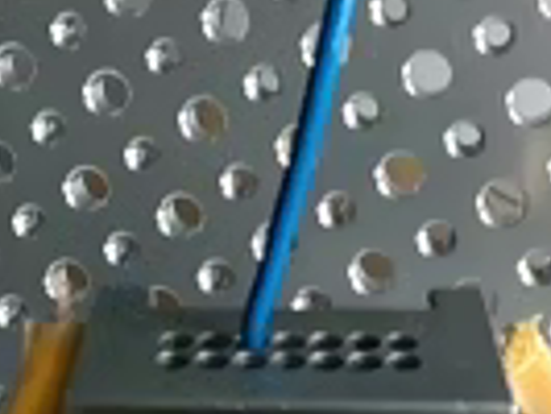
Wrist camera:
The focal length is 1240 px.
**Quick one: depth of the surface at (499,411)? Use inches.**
It's roughly 4.4 inches from the lens.

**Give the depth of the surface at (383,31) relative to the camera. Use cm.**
Looks like 23.4 centimetres.

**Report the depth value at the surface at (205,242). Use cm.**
Maybe 24.9 centimetres.

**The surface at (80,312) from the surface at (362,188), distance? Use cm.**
Around 6.5 centimetres.

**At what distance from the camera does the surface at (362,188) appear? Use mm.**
241 millimetres or so.

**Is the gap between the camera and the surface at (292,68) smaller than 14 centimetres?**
no

